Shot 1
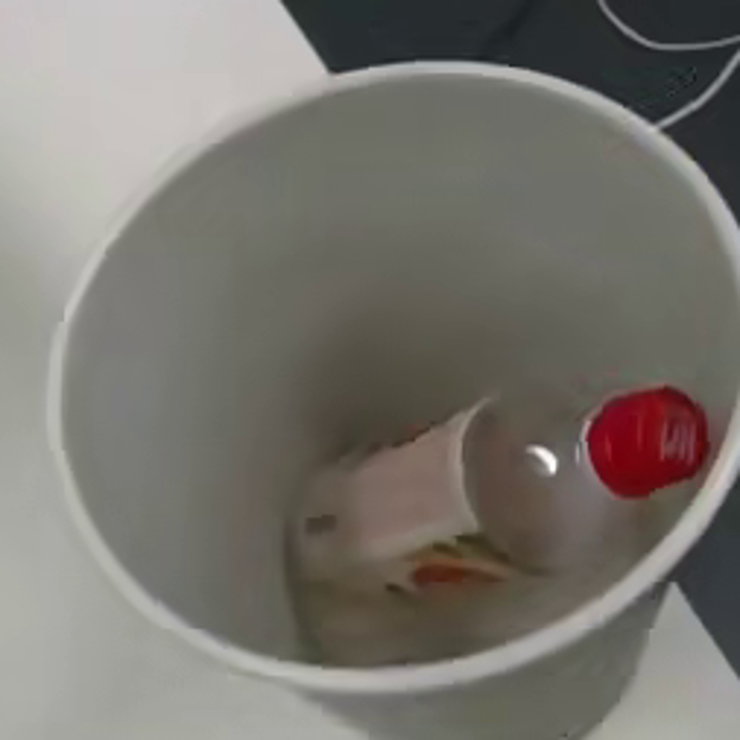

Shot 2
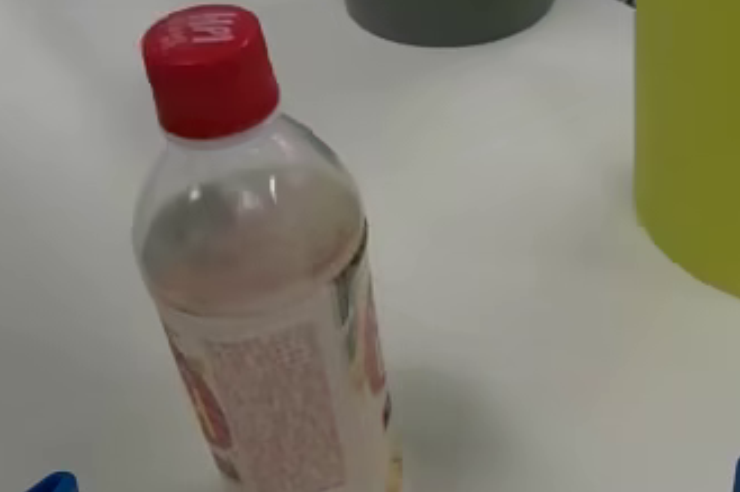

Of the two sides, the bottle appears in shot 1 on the right.
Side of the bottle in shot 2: left.
